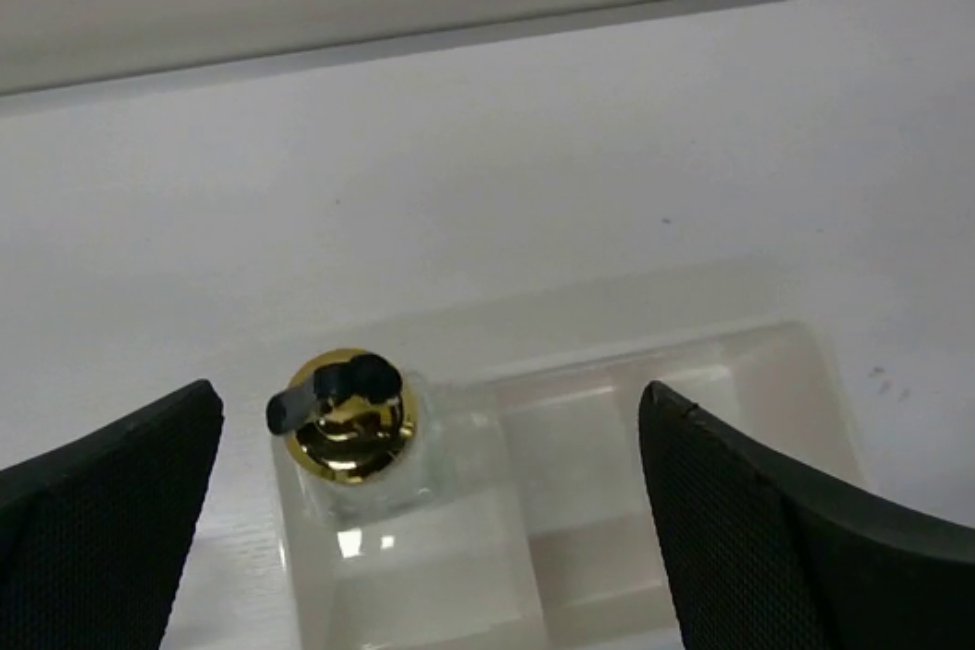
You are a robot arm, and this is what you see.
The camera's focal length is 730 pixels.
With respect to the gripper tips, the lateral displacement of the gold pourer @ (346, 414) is 1.8 cm to the left.
